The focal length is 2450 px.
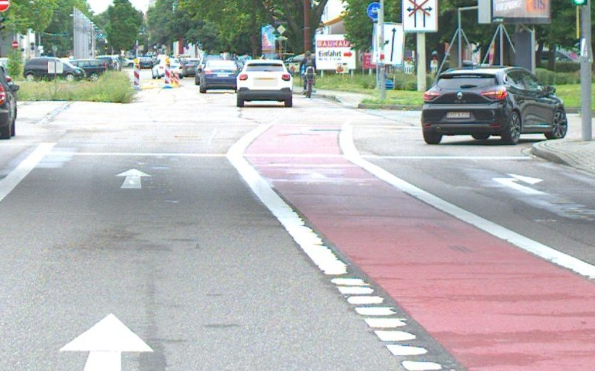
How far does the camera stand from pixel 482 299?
16305mm

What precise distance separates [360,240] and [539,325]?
7.07 metres

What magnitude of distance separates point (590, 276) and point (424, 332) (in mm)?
4293

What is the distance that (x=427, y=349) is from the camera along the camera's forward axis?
13.5 metres

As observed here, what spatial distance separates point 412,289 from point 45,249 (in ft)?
13.2

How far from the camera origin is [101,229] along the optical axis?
2236 cm

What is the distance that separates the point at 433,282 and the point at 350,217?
7508 millimetres

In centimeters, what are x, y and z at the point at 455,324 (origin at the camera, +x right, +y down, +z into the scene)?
(94, 82, 1476)

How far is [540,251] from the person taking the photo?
2082 centimetres

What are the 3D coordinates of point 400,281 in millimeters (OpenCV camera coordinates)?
(731, 680, 17604)

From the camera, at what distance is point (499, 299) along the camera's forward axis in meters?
16.3

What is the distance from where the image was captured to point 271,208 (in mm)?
26235

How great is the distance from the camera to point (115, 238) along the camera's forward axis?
70.2 ft

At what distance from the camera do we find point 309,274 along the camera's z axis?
18.1 metres

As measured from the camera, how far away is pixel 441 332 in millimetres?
14252

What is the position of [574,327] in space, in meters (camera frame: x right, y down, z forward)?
(1.64, 0.83, 14.68)
